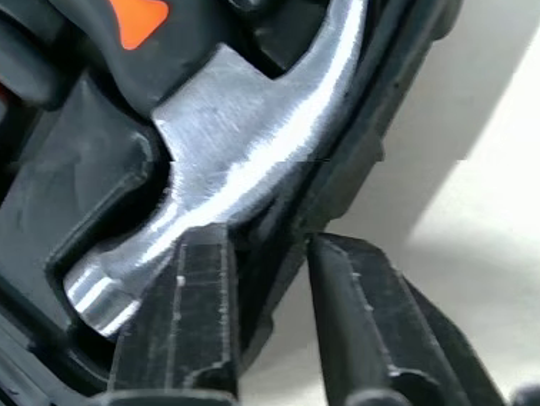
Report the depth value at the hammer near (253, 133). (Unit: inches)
It's roughly 4.6 in from the lens.

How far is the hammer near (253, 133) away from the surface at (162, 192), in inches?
The distance is about 1.0 in.

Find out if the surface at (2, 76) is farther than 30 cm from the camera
no

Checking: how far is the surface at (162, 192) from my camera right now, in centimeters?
Estimated at 12.4 cm.

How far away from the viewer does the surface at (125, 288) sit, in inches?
That's 4.8 in.

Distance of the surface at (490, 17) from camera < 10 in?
yes

